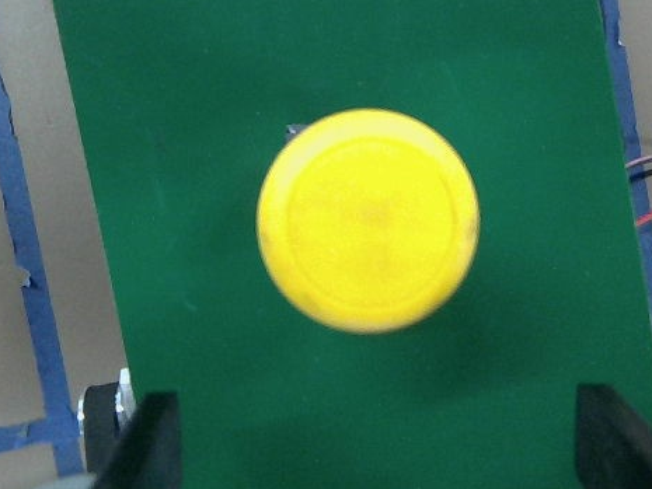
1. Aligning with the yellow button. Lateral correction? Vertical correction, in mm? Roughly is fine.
2 mm to the left / 50 mm up
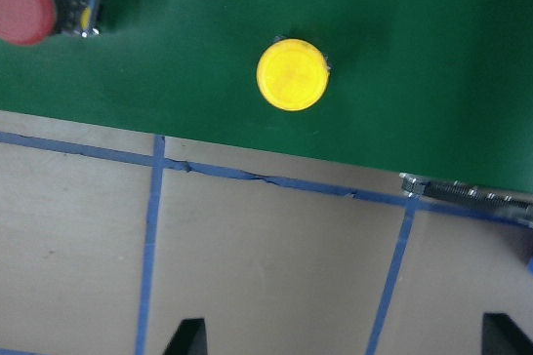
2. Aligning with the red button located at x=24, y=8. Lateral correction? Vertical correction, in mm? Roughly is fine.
171 mm to the left / 133 mm up
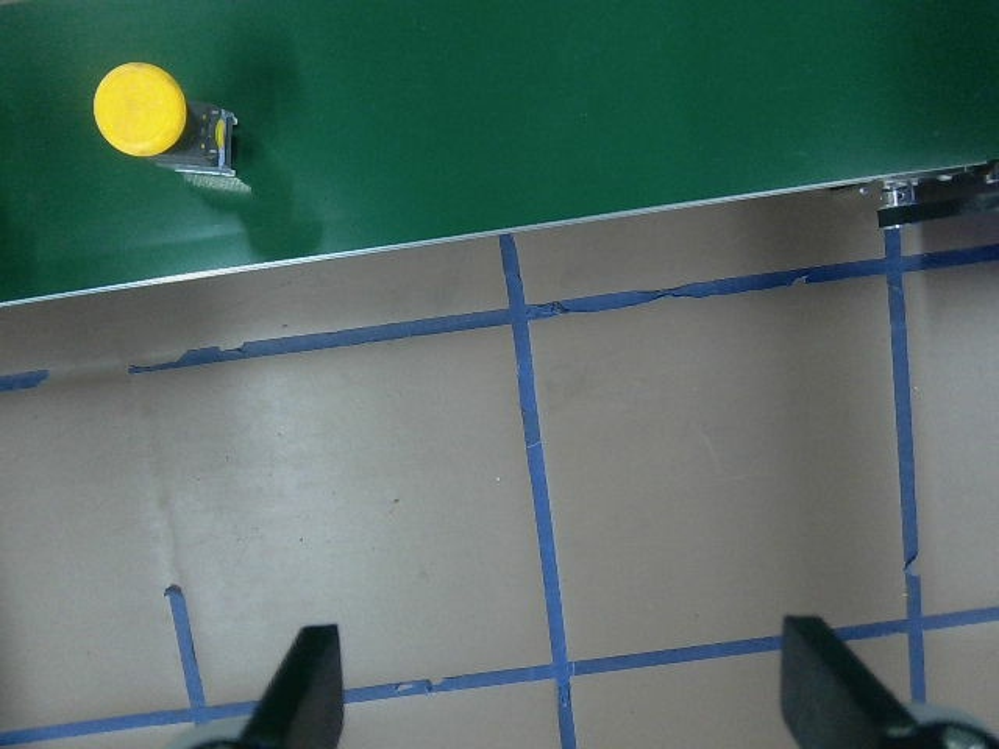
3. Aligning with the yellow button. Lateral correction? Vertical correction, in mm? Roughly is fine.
164 mm to the left / 153 mm up
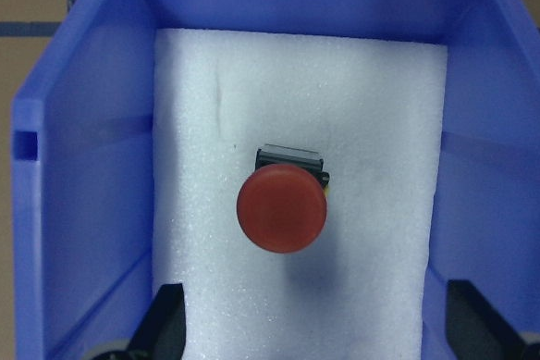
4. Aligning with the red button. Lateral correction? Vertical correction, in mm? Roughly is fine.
12 mm to the left / 30 mm up
